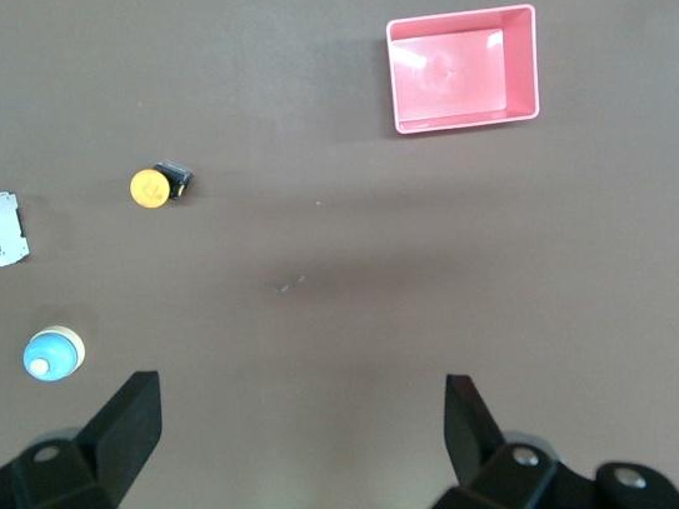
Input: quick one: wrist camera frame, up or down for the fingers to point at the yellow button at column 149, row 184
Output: Up.
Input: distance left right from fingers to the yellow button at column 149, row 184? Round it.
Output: 18 centimeters left.
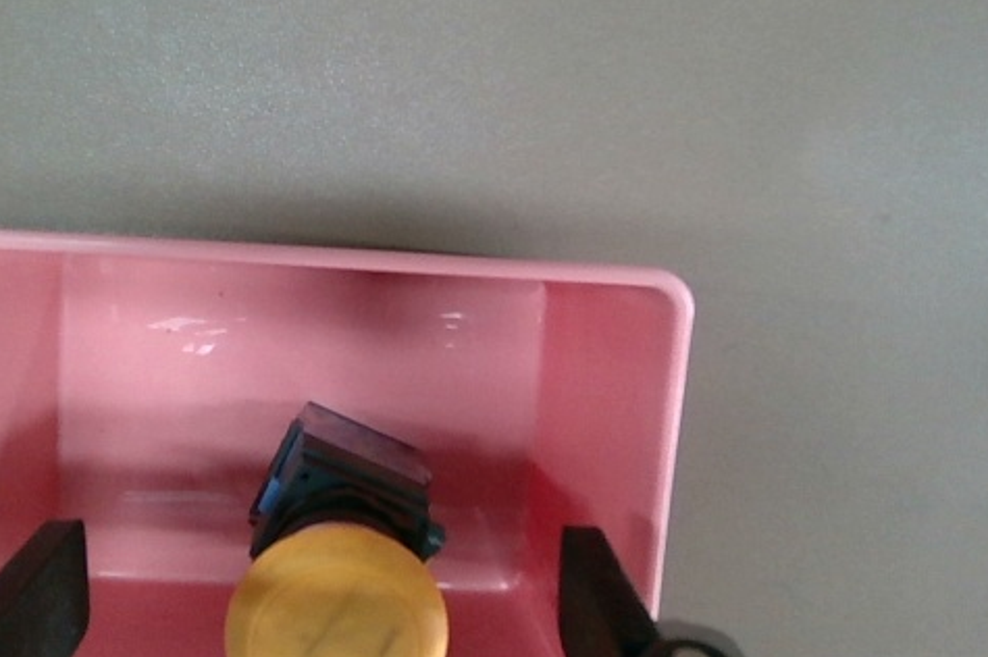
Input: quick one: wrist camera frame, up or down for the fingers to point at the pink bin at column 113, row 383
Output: Up.
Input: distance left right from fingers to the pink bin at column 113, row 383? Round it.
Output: 6 centimeters left.
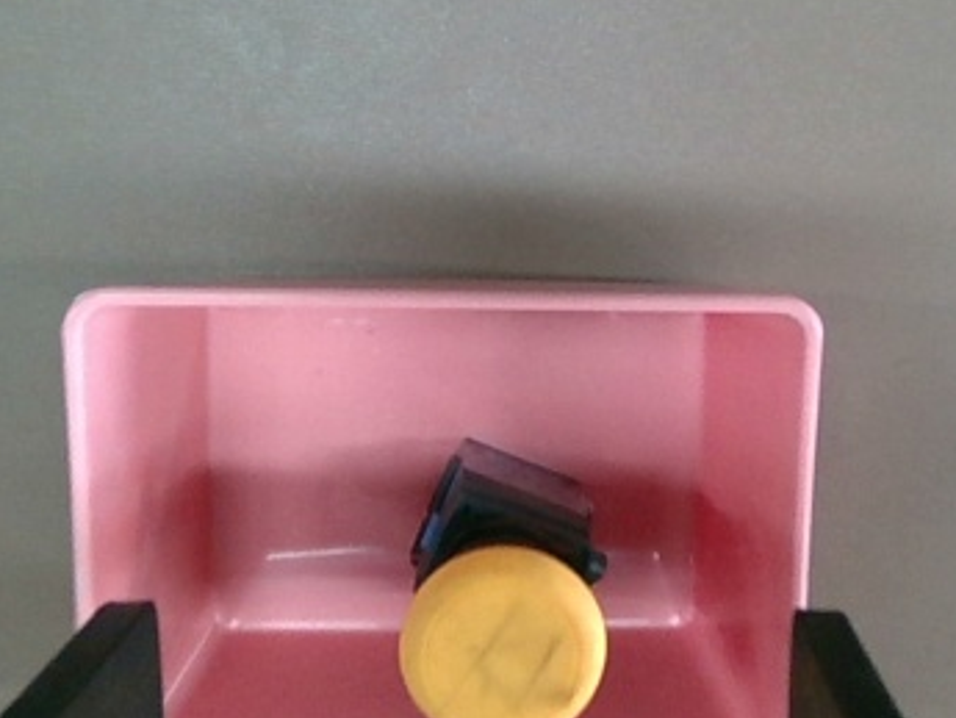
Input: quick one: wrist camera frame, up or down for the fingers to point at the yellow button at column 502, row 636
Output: Down.
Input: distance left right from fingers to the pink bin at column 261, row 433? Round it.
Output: 6 centimeters left.
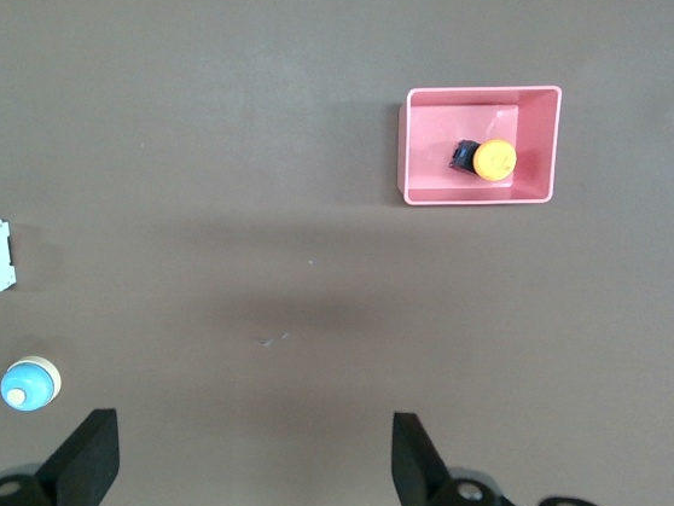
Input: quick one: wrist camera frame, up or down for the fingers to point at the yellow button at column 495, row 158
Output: Up.
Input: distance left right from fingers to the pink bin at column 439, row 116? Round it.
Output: 18 centimeters right.
